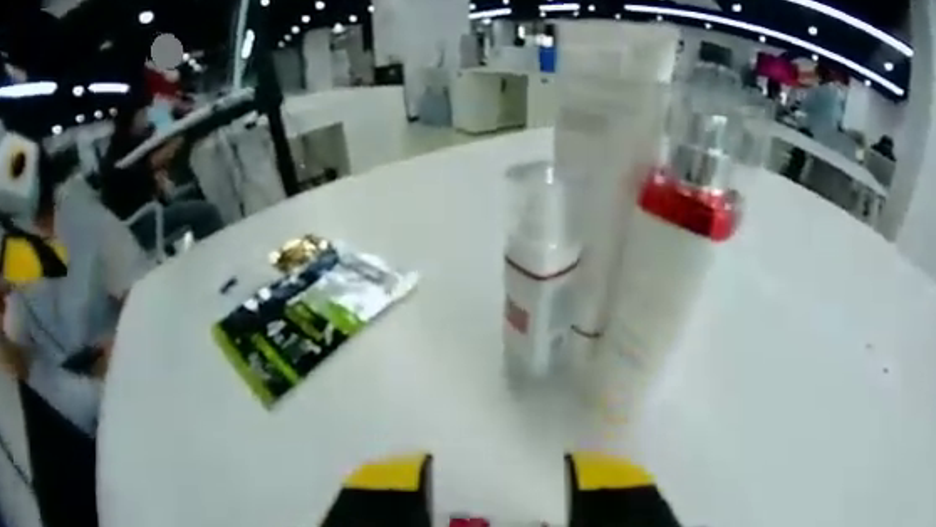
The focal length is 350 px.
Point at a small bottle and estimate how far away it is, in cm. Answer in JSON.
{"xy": [542, 254], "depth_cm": 14.3}
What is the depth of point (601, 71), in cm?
11.4
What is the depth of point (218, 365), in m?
0.21
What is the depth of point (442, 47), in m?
3.22
